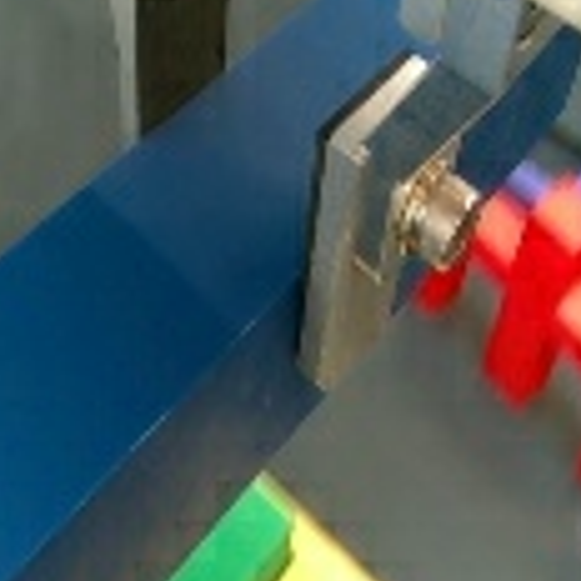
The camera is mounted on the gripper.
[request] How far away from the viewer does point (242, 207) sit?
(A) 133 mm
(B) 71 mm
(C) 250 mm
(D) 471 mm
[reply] A
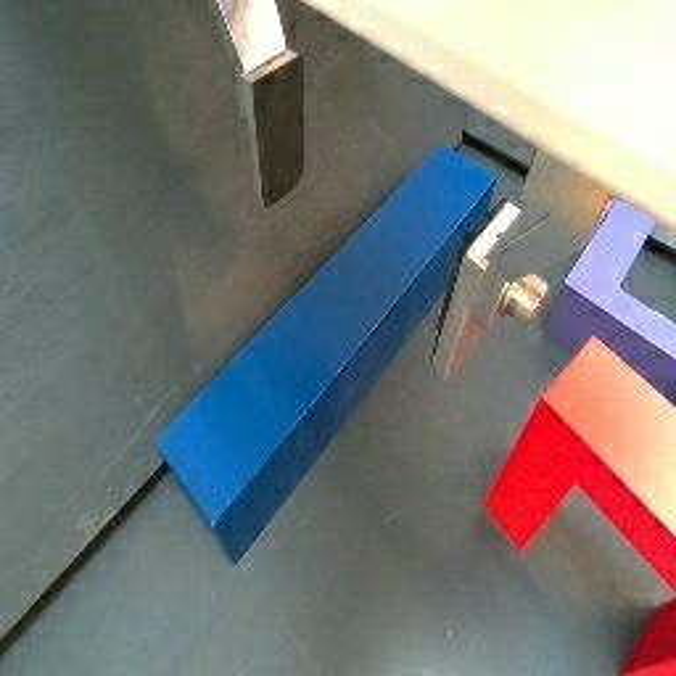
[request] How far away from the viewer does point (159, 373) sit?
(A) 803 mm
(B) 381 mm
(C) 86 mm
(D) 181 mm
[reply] D
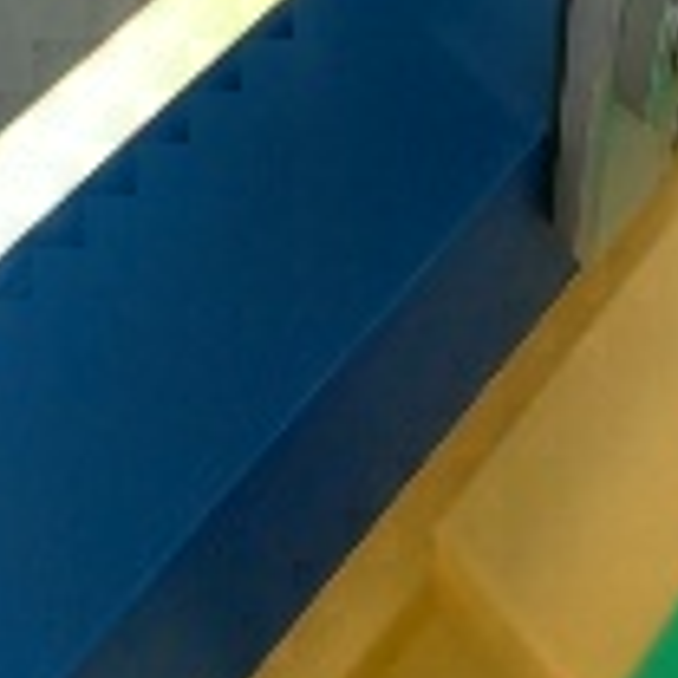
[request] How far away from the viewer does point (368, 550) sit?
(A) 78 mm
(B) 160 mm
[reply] B
